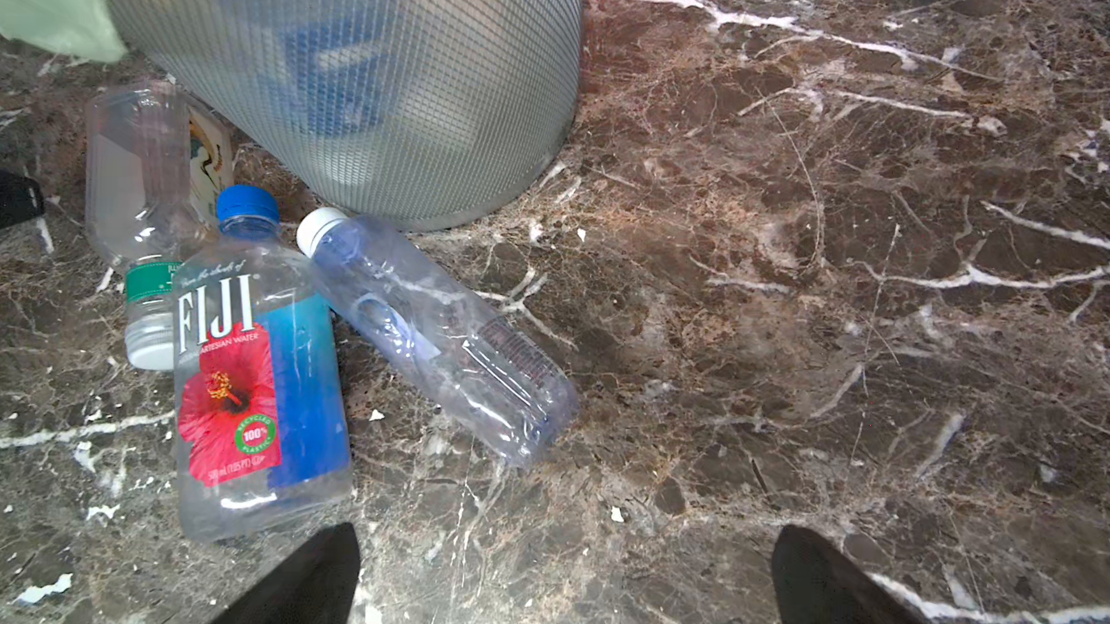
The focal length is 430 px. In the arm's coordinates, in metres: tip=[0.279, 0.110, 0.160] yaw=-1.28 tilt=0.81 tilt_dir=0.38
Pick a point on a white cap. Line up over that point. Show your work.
White cap: at (314, 225)
Spot straight below the gripper: (581, 503)
Gap right in the picture ≈ -0.149 m
Gap up in the picture ≈ 0.141 m
Picture right, in the arm's axes = (cos(yaw), sin(yaw)) = (cos(-1.28), sin(-1.28)) = (0.287, -0.958)
Picture up, in the arm's axes = (-sin(yaw), cos(yaw)) = (0.958, 0.287)
Move = gap right · picture right + gap up · picture up = -0.149 · (0.287, -0.958) + 0.141 · (0.958, 0.287) = (0.092, 0.183) m
Target = tip + move = (0.279, 0.110) + (0.092, 0.183) = (0.371, 0.293) m
Length of the move = √(0.092² + 0.183²) = 0.205 m
Lined up already (within 0.02 m)? 0.205 ≥ 0.02, so no
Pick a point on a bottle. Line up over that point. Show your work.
Bottle: at (263, 443)
Spot straight below the gripper: (581, 503)
Gap right in the picture ≈ -0.139 m
Gap up in the picture ≈ 0.027 m
Picture right, in the arm's axes = (cos(yaw), sin(yaw)) = (cos(-1.28), sin(-1.28)) = (0.287, -0.958)
Picture up, in the arm's axes = (-sin(yaw), cos(yaw)) = (0.958, 0.287)
Move = gap right · picture right + gap up · picture up = -0.139 · (0.287, -0.958) + 0.027 · (0.958, 0.287) = (-0.014, 0.141) m
Target = tip + move = (0.279, 0.110) + (-0.014, 0.141) = (0.265, 0.251) m
Length of the move = √((-0.014)² + 0.141²) = 0.142 m
Lined up already (within 0.02 m)? 0.142 ≥ 0.02, so no
